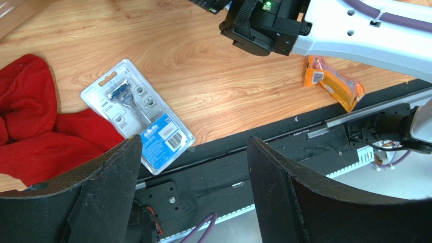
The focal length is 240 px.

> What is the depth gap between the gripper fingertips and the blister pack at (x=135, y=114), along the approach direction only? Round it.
Looks like 19 cm.
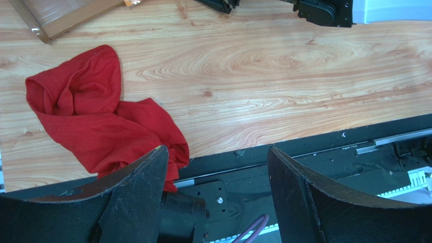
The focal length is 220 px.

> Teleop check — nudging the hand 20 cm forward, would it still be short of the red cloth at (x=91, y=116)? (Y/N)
N
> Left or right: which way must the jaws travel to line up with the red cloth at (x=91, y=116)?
I'd say left.
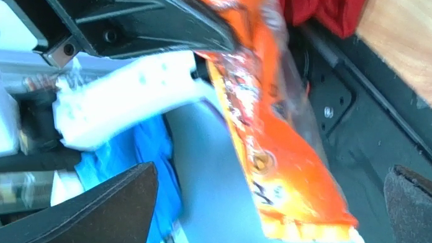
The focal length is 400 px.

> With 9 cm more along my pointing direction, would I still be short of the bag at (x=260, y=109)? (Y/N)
N
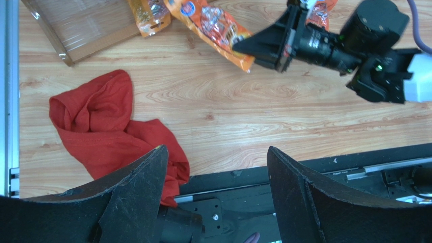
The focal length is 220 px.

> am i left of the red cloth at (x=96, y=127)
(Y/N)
N
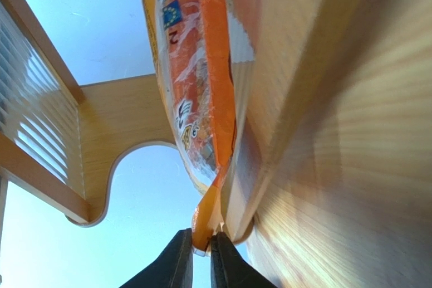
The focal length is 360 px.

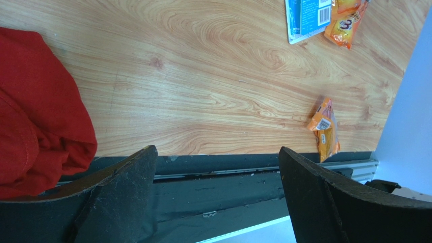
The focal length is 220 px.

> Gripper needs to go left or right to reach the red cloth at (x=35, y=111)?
Going by the photo, left.
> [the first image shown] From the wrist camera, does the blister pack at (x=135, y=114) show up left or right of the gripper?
The blister pack at (x=135, y=114)? left.
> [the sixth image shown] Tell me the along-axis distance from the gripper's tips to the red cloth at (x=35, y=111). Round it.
About 4 cm, forward only.
